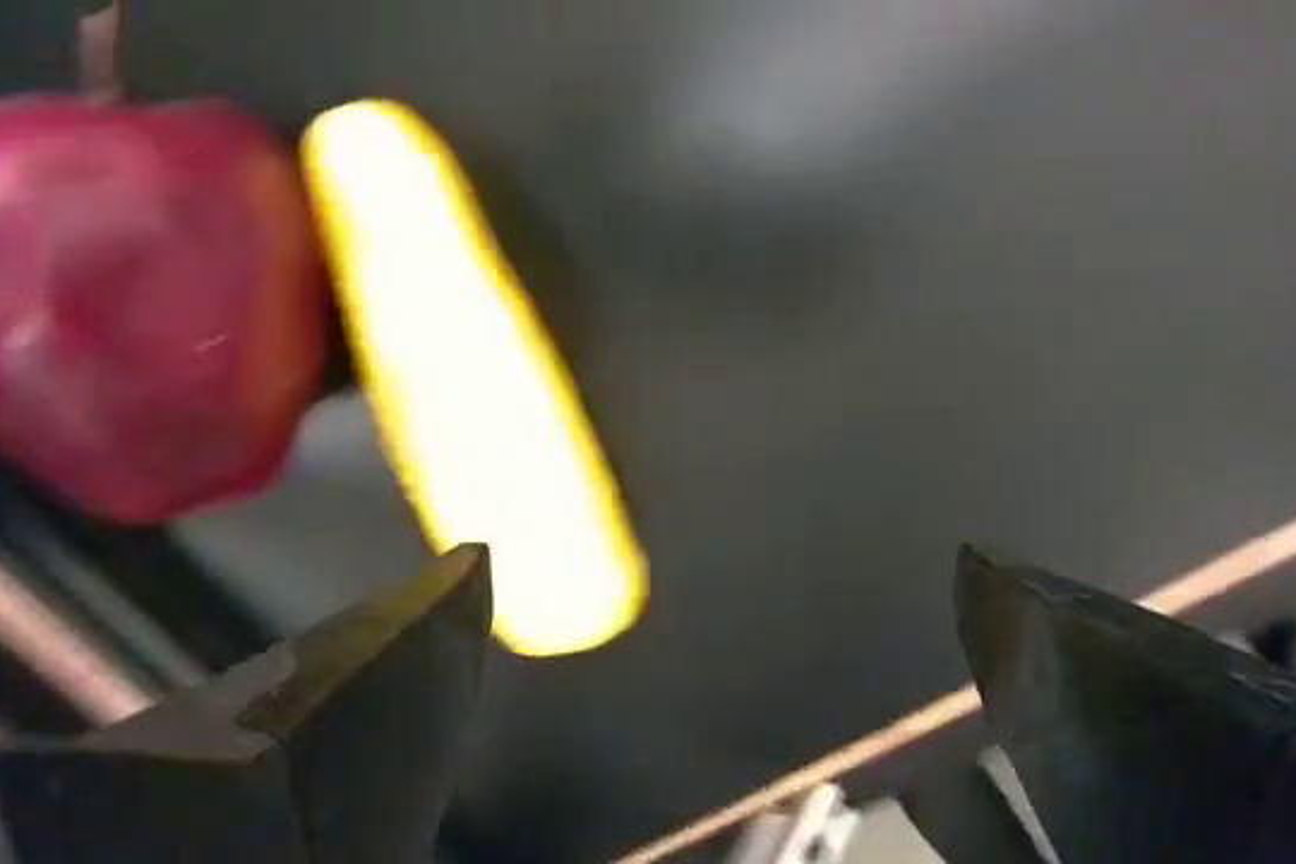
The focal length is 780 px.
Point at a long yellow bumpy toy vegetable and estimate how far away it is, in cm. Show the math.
Location: (493, 452)
Endpoints: (331, 112), (590, 645)
Size in pixels = √((590 − 331)² + (645 − 112)²) = 593 px
Real size ≈ 12.1 cm
Distance = focal length × real size ÷ size in pixels = 780 × 12.1 ÷ 593 = 15.9 cm
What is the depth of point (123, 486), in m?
0.136
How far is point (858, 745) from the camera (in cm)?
23.5
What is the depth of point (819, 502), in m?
0.201
